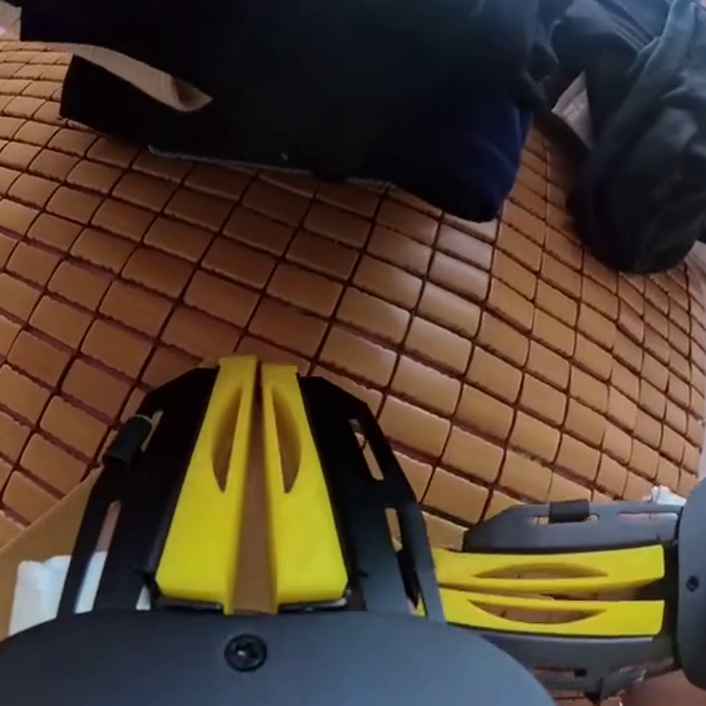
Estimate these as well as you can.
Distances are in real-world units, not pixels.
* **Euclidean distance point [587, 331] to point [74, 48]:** 0.358 metres
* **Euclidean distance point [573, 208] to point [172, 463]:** 0.324 metres
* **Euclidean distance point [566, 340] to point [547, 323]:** 0.019 metres
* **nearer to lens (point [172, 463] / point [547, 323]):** Point [172, 463]
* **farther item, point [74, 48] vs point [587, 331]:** Point [587, 331]
